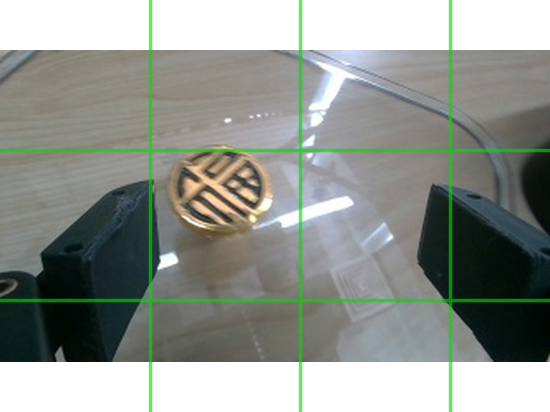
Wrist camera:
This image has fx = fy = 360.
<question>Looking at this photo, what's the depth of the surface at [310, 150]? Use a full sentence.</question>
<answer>From the look of it, the surface at [310, 150] is 17.4 cm from the camera.</answer>
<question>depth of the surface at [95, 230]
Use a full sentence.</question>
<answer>From where the picture was taken, the surface at [95, 230] is about 7.0 cm away.</answer>
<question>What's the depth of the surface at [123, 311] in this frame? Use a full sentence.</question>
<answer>Measured from the camera, the surface at [123, 311] is 7.7 cm away.</answer>
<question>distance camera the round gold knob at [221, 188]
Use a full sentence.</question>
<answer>The camera depth at the round gold knob at [221, 188] is 11.5 cm.</answer>
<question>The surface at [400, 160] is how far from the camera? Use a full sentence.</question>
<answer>From the lens, the surface at [400, 160] is about 18.3 cm away.</answer>
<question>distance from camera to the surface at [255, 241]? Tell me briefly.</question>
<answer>The camera depth at the surface at [255, 241] is 14.5 cm.</answer>
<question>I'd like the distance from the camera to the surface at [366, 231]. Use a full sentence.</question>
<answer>The surface at [366, 231] appears at a camera distance of 15.8 cm.</answer>
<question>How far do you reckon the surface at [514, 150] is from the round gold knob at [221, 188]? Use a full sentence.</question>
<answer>The actual distance between the surface at [514, 150] and the round gold knob at [221, 188] is close to 17.6 cm.</answer>
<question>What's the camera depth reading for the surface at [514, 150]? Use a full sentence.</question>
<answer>The surface at [514, 150] appears at a camera distance of 20.4 cm.</answer>
